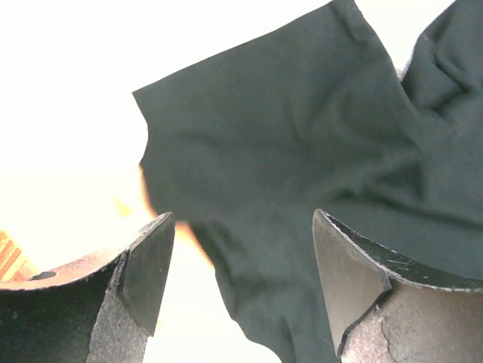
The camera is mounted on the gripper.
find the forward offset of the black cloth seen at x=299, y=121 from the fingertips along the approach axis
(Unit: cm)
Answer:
9.7 cm
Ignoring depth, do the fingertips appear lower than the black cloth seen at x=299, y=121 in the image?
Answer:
Yes
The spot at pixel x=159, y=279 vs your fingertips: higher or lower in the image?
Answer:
Lower
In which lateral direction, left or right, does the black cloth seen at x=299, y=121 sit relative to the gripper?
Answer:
Right
